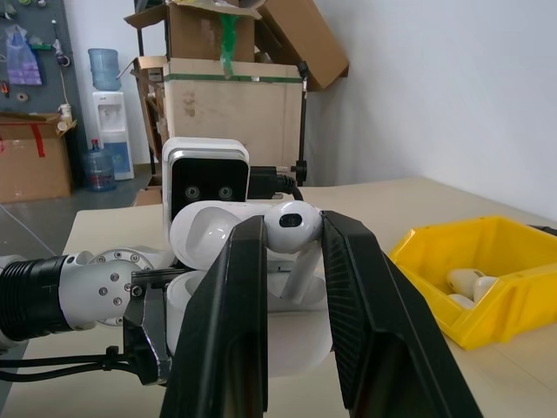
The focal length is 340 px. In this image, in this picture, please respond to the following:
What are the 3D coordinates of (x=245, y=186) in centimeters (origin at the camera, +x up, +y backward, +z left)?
(1.2, -19.0, 1.5)

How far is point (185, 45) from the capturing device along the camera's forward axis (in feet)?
3.125

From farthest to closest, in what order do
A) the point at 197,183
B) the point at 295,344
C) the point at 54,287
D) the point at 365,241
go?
the point at 54,287 → the point at 197,183 → the point at 295,344 → the point at 365,241

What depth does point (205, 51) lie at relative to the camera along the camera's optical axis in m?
0.967

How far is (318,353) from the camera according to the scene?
0.358ft

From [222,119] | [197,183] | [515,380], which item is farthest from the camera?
[222,119]

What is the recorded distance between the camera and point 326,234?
3.60 inches

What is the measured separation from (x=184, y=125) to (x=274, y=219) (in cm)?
95.9

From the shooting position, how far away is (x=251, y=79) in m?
0.998

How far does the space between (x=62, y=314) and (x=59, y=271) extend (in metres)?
0.030

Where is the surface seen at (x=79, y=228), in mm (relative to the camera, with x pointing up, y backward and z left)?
(-34, -610, 343)

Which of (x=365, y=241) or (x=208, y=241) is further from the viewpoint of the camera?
(x=208, y=241)

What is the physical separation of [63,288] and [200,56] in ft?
2.896

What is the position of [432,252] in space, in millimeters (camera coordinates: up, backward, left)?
(-53, -412, -193)

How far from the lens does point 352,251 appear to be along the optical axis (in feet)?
0.238

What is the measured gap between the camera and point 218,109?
1.001 meters

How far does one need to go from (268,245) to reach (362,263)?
3.4 centimetres

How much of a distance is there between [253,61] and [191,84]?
19.7 cm

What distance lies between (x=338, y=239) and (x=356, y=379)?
0.097 feet

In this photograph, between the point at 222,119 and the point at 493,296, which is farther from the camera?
the point at 222,119

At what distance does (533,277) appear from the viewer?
29.9 centimetres

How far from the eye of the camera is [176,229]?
0.438 ft

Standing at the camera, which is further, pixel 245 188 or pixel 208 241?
pixel 245 188
